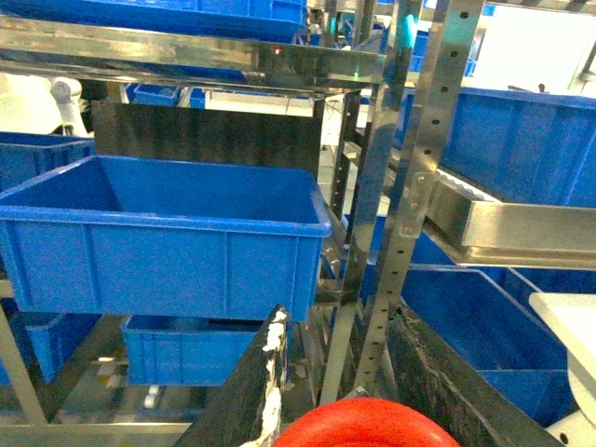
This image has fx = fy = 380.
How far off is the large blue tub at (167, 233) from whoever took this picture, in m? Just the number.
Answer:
0.497
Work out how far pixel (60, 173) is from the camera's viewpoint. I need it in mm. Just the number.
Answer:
620
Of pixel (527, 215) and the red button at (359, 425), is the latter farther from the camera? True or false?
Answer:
False
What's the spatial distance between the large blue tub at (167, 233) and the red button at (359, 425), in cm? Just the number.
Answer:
46.9
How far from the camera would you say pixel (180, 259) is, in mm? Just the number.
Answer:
513
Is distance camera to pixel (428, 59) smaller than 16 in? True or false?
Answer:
False
